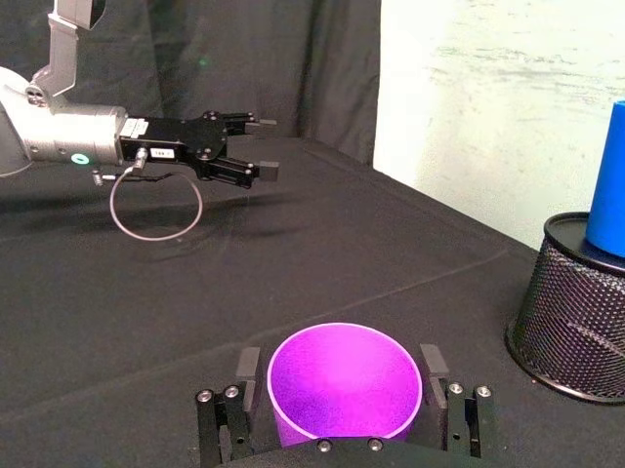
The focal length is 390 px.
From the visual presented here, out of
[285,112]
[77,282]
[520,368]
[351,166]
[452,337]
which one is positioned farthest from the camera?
[285,112]

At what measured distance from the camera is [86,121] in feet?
1.138

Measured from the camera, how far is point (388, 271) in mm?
386

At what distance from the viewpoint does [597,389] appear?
0.244 metres

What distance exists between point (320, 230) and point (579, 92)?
1.636 feet

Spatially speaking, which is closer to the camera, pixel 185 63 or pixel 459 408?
pixel 459 408

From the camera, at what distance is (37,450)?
0.688 feet

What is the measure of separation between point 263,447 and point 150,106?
0.701m

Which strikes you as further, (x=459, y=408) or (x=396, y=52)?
(x=396, y=52)

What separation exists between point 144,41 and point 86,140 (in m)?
0.447

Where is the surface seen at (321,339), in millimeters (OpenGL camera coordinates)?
(4, -46, -168)

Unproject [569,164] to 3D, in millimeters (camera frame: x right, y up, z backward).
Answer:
(438, 119, -647)

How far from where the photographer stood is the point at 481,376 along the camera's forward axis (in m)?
0.265

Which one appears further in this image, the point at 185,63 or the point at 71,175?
the point at 185,63

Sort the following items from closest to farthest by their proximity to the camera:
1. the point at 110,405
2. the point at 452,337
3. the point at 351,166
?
1. the point at 110,405
2. the point at 452,337
3. the point at 351,166

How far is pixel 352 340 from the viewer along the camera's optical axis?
0.169 metres

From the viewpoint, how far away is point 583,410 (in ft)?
0.796

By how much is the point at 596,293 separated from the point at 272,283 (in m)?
0.245

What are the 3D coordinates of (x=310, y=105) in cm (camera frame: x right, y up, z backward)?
(-0.5, 30.5, -91.0)

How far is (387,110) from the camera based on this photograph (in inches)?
43.14

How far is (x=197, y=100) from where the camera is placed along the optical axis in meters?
0.787

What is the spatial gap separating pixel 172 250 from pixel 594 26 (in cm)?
68.8

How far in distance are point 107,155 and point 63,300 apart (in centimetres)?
13.7
